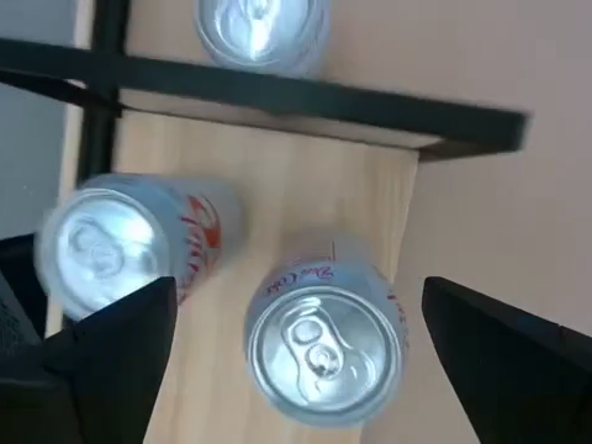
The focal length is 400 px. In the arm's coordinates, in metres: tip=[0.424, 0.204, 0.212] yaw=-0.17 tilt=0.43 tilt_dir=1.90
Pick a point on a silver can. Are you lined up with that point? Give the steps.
Silver can: pixel (324, 339)
Spot straight below the gripper: (312, 284)
Error right in the image: about 0.004 m
Error up in the image: about -0.020 m
Image right, in the arm's axes = (cos(yaw), sin(yaw)) = (cos(-0.17), sin(-0.17)) = (0.986, -0.169)
Image up, in the arm's axes = (-sin(yaw), cos(yaw)) = (0.169, 0.986)
Move = error right * image right + error up * image up = 0.004 * (0.986, -0.169) + (-0.020) * (0.169, 0.986) = (0.001, -0.020) m
Target = tip + move = (0.424, 0.204) + (0.001, -0.020) = (0.425, 0.184) m
Distance to move = sqrt(0.001^2 + (-0.020)^2) = 0.02002 m
Lined up (within 0.02 m)? 0.02002 >= 0.02, so no
